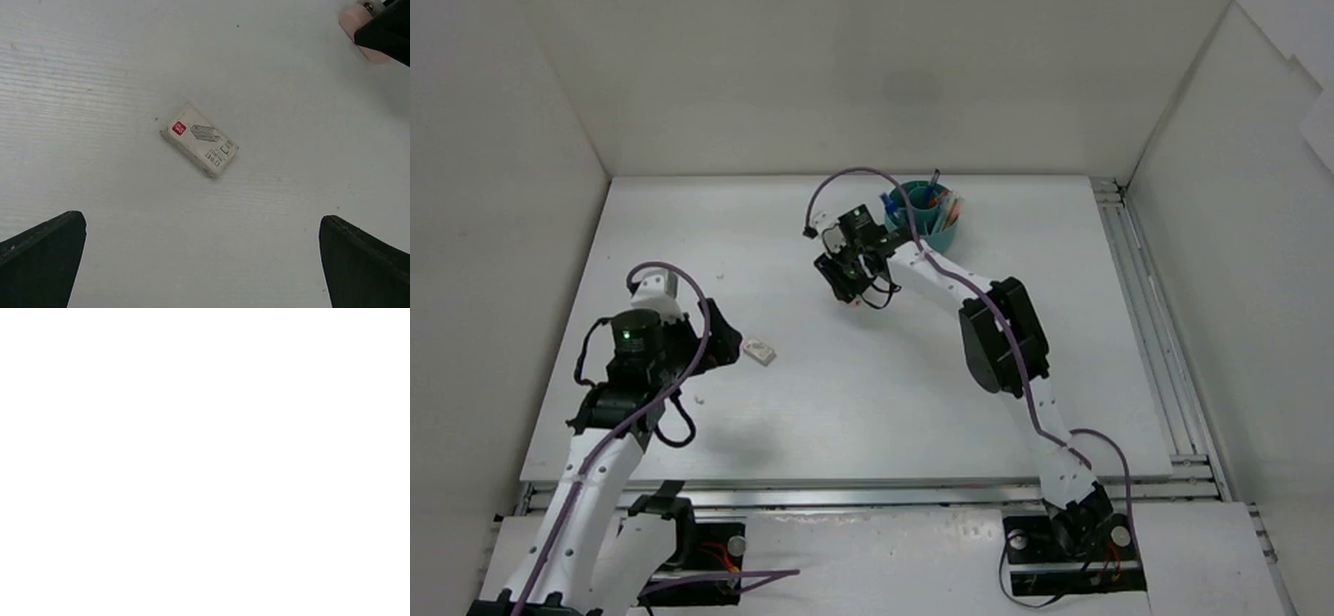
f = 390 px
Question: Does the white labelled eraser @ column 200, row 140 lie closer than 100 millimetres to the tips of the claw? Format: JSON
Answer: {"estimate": false}

